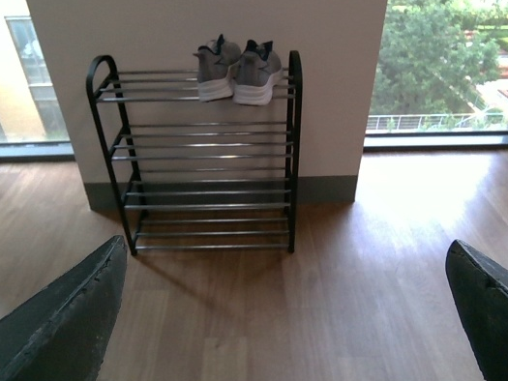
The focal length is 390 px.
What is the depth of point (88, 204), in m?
1.313
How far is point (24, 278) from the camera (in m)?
1.035
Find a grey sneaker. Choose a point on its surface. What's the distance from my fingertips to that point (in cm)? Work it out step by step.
Where the fingertips would meet: pixel (286, 249), depth ≈ 10.0 cm
Grey sneaker: pixel (220, 56), depth ≈ 83.7 cm
Ahead = object depth − fingertip depth = 83.7 − 10.0 = 73.7 cm
Right of the fingertips ≈ -8.5 cm
Down from the fingertips ≈ -25.4 cm
Total distance = √(ahead² + right² + down²) = √(73.7² + (-8.5)² + (-25.4)²) = 78.4 cm
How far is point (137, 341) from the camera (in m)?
0.875
